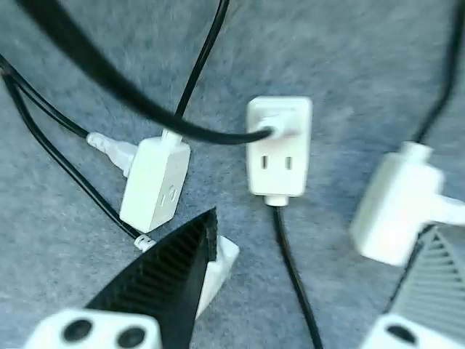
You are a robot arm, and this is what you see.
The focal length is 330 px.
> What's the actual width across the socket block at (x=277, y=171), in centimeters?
approximately 3.0 centimeters
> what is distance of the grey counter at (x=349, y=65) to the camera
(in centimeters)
approximately 15.9 centimeters
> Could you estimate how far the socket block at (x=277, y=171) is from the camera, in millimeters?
approximately 160 millimeters
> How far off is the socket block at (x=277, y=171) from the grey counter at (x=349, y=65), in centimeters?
approximately 6.1 centimeters
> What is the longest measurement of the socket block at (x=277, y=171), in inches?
approximately 2.2 inches
